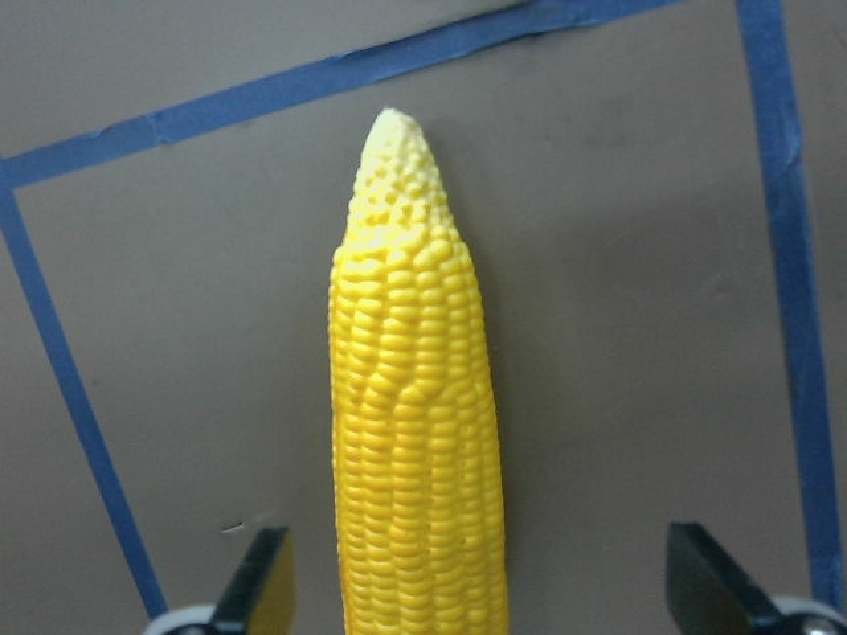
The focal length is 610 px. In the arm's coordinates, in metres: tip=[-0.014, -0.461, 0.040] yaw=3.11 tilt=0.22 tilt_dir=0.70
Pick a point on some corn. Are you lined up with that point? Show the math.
Corn: at (416, 446)
Where the gripper would land: (474, 537)
Offset right in the picture ≈ -0.014 m
Offset up in the picture ≈ 0.027 m
Picture right, in the arm's axes = (cos(yaw), sin(yaw)) = (cos(3.11), sin(3.11)) = (-1.000, 0.032)
Picture up, in the arm's axes = (-sin(yaw), cos(yaw)) = (-0.032, -1.000)
Move = offset right * picture right + offset up * picture up = -0.014 * (-1.000, 0.032) + 0.027 * (-0.032, -1.000) = (0.013, -0.027) m
Goal = tip + move = (-0.014, -0.461) + (0.013, -0.027) = (-0.001, -0.488) m
Length of the move = sqrt(0.013^2 + (-0.027)^2) = 0.030 m
Lined up (within 0.02 m)? 0.030 >= 0.02, so no
